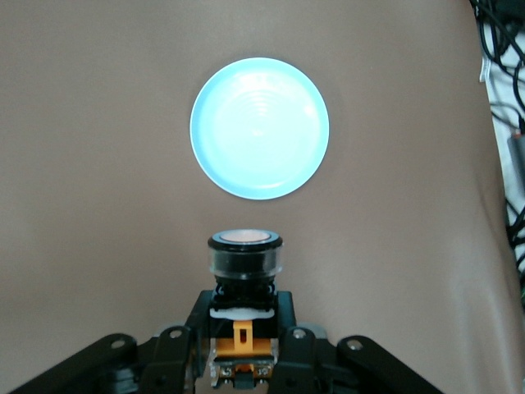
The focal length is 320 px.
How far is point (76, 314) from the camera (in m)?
0.480
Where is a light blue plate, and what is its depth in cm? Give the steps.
Pixel: (259, 121)
Opposite edges: (259, 58), (259, 199)
Size in pixels = 199 − 58 = 141 px
Actual size ≈ 18.5 cm
Distance = focal length × actual size / size in pixels = 320 × 18.5 / 141 = 42.0 cm
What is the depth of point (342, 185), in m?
0.458
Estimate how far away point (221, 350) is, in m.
0.138
